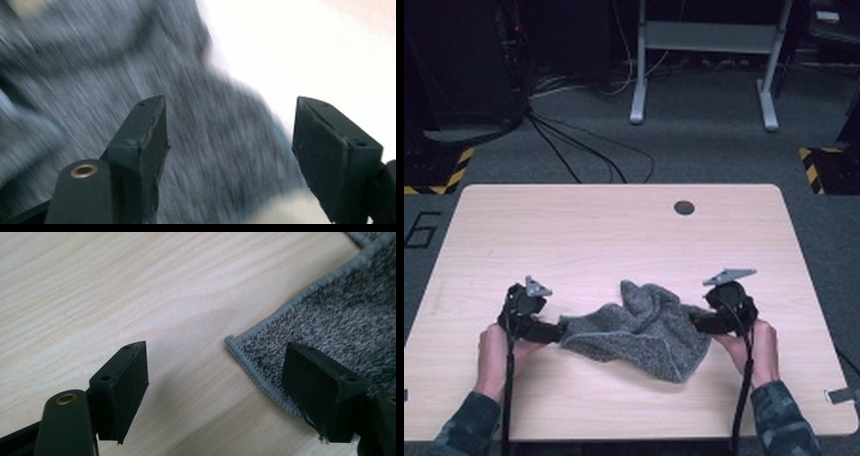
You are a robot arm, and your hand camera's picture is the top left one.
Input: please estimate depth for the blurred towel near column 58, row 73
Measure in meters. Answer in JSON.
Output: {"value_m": 0.177}
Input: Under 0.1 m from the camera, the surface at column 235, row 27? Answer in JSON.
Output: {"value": false}
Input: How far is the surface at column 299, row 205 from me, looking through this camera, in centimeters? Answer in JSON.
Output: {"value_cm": 14.1}
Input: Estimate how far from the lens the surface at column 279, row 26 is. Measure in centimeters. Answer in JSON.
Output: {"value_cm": 17.4}
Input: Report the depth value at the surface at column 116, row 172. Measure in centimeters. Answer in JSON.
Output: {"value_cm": 7.2}
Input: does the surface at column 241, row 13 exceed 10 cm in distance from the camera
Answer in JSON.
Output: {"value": true}
